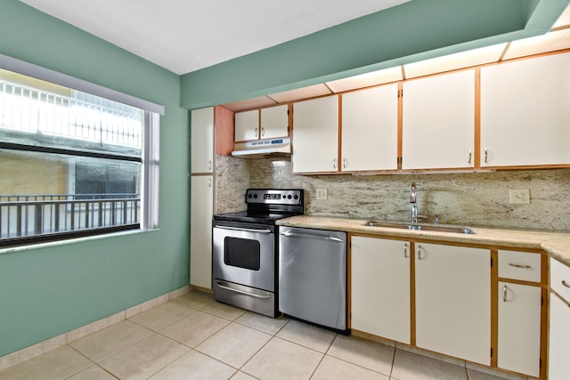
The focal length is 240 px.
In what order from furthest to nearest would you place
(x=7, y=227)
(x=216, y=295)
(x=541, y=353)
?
(x=216, y=295)
(x=7, y=227)
(x=541, y=353)

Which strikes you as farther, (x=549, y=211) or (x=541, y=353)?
(x=549, y=211)

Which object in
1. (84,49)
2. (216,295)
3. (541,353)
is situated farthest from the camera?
(216,295)

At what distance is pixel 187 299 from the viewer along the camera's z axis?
2.73 meters

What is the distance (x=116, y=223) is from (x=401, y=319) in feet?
8.80

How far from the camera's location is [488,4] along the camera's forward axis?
1.50 metres

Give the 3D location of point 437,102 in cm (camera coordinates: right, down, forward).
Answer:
(123, -70, 195)

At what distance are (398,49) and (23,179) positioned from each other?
9.55 ft

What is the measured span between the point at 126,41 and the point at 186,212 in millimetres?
1779

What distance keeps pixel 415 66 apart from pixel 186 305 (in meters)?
3.09

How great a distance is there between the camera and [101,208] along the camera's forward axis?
2.31 meters

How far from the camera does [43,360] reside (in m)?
1.72

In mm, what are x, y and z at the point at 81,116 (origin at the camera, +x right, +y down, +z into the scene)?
(-1768, -642, 2105)

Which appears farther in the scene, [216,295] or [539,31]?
[216,295]

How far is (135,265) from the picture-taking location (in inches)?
94.1

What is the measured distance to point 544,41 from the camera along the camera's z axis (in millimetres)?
1546

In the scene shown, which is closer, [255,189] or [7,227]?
[7,227]

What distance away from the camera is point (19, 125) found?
176 cm

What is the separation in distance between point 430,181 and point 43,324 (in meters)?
3.34

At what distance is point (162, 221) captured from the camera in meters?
2.66

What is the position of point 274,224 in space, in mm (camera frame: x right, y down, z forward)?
(-98, 331, 2311)

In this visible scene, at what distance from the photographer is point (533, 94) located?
5.46 feet

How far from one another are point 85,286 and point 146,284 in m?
0.54
